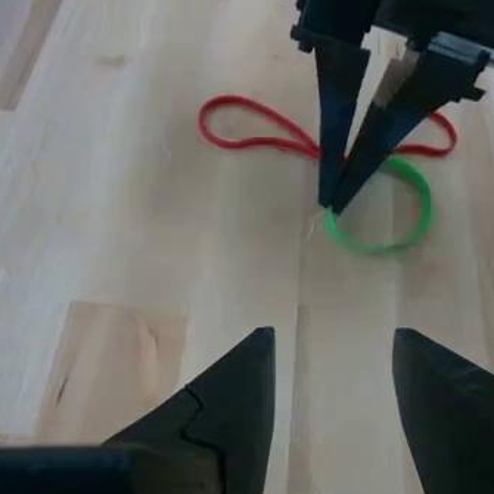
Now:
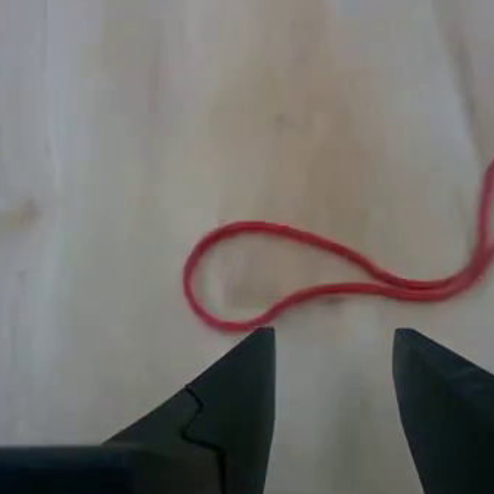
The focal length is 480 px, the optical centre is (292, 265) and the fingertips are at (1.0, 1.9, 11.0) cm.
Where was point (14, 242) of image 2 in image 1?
[108, 77]
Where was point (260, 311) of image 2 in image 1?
[240, 143]
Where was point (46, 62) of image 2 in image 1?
out of view
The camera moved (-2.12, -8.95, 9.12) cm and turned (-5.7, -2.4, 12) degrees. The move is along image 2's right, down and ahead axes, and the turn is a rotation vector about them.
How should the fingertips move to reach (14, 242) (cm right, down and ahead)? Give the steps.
Same point in image 1: (108, 77)
Lens distortion: small
Without the rotation = (108, 77) rotated by (5.7, 2.4, -12) degrees = (83, 66)
Disparity in y = 66 - 242 = -176 px
Pixels from centre = 66 - 265 = -199 px
Depth = (focal length * move down - pixels from centre * move ahead) / disparity = (480 * (-8.95) - (-199) * 9.12) / (-176) = (-4296 - (-1814.88)) / (-176) = -2481.12 / (-176) = 14.1 cm
Right of the camera = (x - centre x) * depth / focal length = (14 - 292) * 14.1 / 480 = -8.2 cm
Down from the camera = (y - centre y) * depth / focal length = (242 - 265) * 14.1 / 480 = -0.7 cm
Offset = (right, down, depth) - fingertips = (-8.2, -0.7, 14.1) - (1.0, 1.9, 11.0) = (-9.2, -2.6, 3.1) cm
Between the fingers? no
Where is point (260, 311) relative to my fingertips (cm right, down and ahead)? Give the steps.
Same point in image 1: (240, 143)
Lens distortion: small
Without the rotation = (240, 143) rotated by (5.7, 2.4, -12) degrees = (229, 104)
Disparity in y = 104 - 311 = -207 px
Pixels from centre = 104 - 265 = -161 px
Depth = (focal length * move down - pixels from centre * move ahead) / disparity = (480 * (-8.95) - (-161) * 9.12) / (-207) = (-4296 - (-1468.32)) / (-207) = -2827.68 / (-207) = 13.7 cm
Right of the camera = (x - centre x) * depth / focal length = (260 - 292) * 13.7 / 480 = -0.9 cm
Down from the camera = (y - centre y) * depth / focal length = (311 - 265) * 13.7 / 480 = 1.3 cm
Offset = (right, down, depth) - fingertips = (-0.9, 1.3, 13.7) - (1.0, 1.9, 11.0) = (-1.9, -0.6, 2.7) cm
Between the fingers? no
